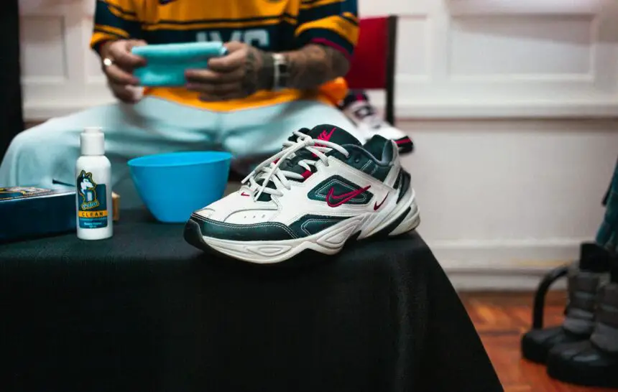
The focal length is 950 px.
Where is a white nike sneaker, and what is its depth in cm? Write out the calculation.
Position in the image: (310, 200)
Opposite edges: (185, 235), (407, 172)
Size in the image = sqrt((407 - 185)^2 + (235 - 172)^2) = 231 px
Actual size: about 27.8 cm
Distance from the camera = focal length * actual size / size in the image = 950 * 27.8 / 231 = 114.3 cm
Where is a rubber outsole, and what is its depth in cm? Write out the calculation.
Position in the image: (205, 247)
Opposite edges: (190, 243), (416, 225)
Size in the image = sqrt((416 - 190)^2 + (243 - 225)^2) = 227 px
Actual size: about 26.4 cm
Distance from the camera = focal length * actual size / size in the image = 950 * 26.4 / 227 = 110.5 cm
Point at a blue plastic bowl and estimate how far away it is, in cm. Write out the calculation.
Position in the image: (180, 182)
Opposite edges: (136, 189), (228, 174)
Size in the image = sqrt((228 - 136)^2 + (189 - 174)^2) = 93 px
Actual size: about 12.6 cm
Distance from the camera = focal length * actual size / size in the image = 950 * 12.6 / 93 = 128.7 cm
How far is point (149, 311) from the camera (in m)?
1.13
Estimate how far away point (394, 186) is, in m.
1.21
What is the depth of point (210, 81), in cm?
135.0
